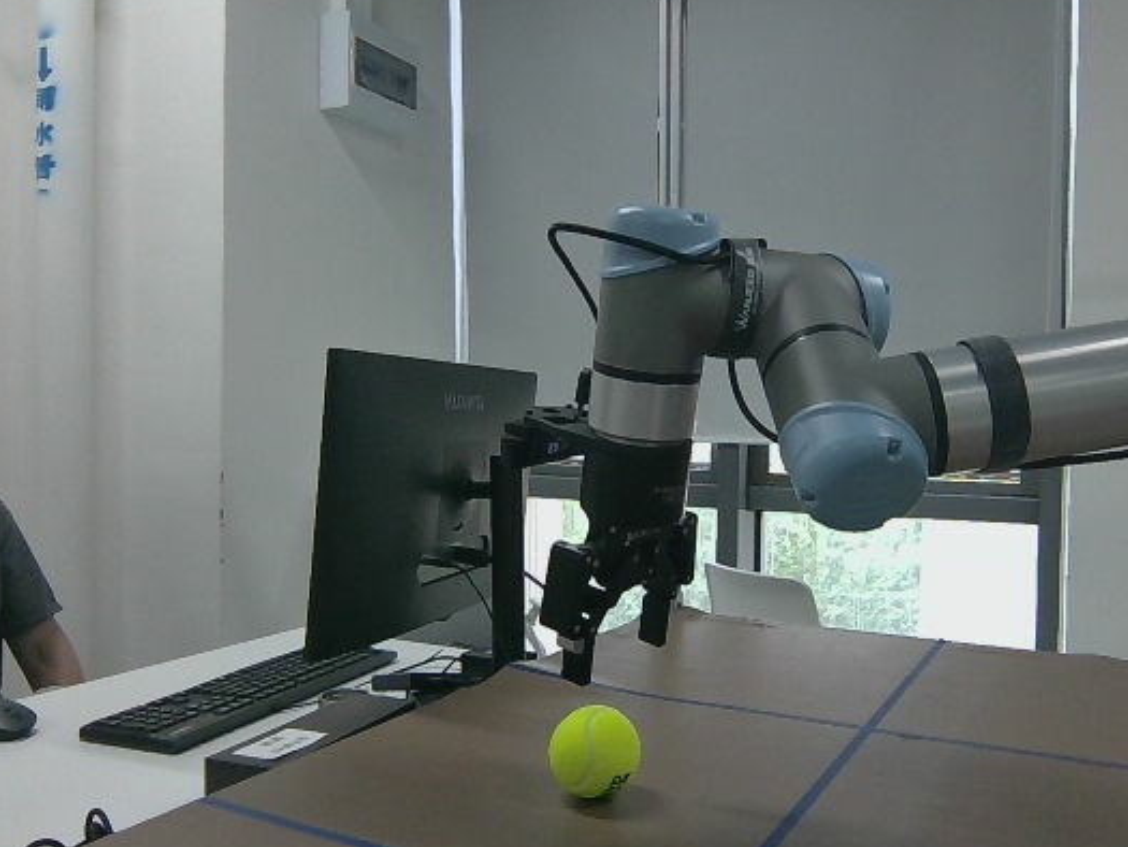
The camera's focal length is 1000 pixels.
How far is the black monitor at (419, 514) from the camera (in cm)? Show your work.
Actual size ≈ 31.2 cm
Edges: (410, 630), (431, 362)
Apparent size = √((431 − 410)² + (630 − 362)²) = 269 px
Depth = focal length × actual size / apparent size = 1000 × 31.2 / 269 = 116.0 cm
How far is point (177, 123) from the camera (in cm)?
224.4
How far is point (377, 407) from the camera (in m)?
1.060
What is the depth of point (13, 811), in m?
0.923
